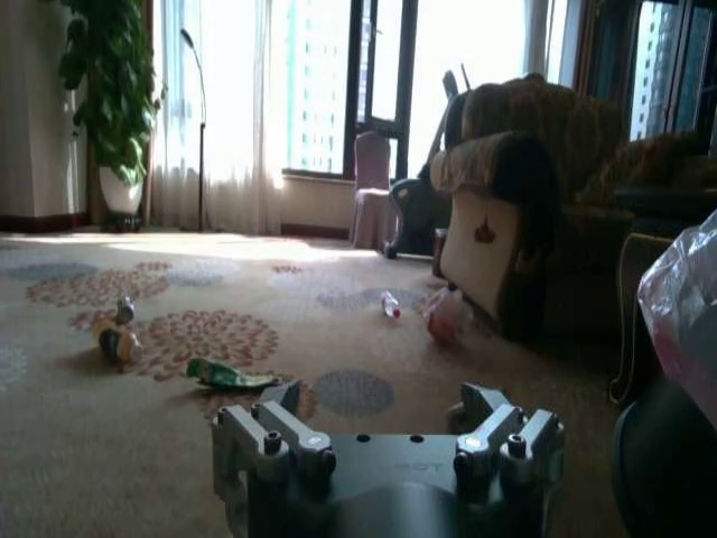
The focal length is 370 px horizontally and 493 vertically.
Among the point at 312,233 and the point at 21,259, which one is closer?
the point at 21,259

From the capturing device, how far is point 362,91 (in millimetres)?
4001

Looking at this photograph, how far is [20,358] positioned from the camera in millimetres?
1076

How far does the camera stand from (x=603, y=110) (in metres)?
2.059

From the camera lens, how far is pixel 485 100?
6.563 feet

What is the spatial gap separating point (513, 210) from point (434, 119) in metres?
2.785

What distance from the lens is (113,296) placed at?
1.636 meters

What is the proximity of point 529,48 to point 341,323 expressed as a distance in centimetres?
367.7

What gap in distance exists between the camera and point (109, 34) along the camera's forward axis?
2842mm

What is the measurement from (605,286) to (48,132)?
3.886 metres

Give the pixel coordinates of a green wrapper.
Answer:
(230, 376)

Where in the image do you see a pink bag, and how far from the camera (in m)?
[445, 318], 1.422 m

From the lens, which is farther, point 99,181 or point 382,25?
point 382,25

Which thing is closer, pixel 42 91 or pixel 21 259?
pixel 21 259

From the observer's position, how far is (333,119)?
4.010 meters

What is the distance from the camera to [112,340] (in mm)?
1123

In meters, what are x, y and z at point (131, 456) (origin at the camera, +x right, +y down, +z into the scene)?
(-0.478, 0.286, 0.751)

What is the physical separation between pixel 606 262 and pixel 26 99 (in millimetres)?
3827

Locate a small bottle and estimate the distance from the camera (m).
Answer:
[390, 304], 1.708 m

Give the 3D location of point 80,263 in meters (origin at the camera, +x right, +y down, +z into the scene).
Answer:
(-1.629, -0.040, 2.095)
